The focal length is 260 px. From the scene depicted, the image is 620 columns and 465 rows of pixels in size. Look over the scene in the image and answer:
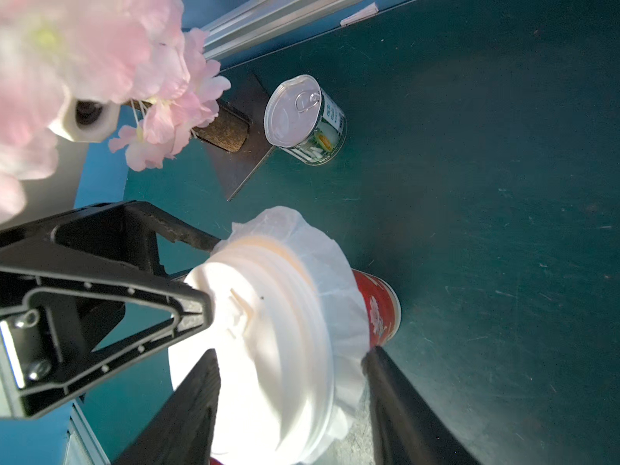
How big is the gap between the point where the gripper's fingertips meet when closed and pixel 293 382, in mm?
13

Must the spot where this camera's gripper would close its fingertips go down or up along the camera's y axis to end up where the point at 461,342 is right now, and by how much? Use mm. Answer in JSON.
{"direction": "down", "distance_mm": 37}

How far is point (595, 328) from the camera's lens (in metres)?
0.195

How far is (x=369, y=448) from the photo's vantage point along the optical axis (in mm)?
260

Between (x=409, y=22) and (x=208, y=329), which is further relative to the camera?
(x=409, y=22)

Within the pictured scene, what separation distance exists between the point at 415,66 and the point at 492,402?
290 mm

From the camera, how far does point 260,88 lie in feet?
1.306

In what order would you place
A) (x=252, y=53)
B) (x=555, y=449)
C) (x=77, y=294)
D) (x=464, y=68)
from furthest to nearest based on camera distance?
(x=252, y=53), (x=464, y=68), (x=555, y=449), (x=77, y=294)

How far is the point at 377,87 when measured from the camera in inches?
11.69

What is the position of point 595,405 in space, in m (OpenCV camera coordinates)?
(0.184, 0.105, 0.192)

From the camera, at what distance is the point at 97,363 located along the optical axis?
0.112 metres

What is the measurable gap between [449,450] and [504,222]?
0.213 meters

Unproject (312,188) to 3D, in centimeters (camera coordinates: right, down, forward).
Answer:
(0.2, -5.1, 32.6)

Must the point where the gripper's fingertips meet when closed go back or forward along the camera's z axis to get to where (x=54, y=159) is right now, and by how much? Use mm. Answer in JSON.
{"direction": "back", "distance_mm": 17}

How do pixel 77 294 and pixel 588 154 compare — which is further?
pixel 588 154

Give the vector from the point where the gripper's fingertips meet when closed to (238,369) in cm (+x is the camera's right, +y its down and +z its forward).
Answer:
(-2.3, 0.8, 1.6)

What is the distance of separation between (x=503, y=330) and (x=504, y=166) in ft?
0.402

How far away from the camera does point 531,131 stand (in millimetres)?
223

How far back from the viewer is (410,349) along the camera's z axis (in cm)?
25.0

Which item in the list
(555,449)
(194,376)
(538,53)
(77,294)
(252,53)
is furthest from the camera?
(252,53)

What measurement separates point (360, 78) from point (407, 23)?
0.218ft

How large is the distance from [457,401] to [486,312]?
0.237ft

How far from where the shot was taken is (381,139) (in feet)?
0.943

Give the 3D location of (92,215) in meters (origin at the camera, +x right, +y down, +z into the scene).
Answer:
(-0.123, -0.009, 0.135)

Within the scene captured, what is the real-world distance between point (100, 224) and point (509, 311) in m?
0.292

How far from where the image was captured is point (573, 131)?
21.1 cm

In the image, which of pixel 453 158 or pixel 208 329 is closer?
pixel 208 329
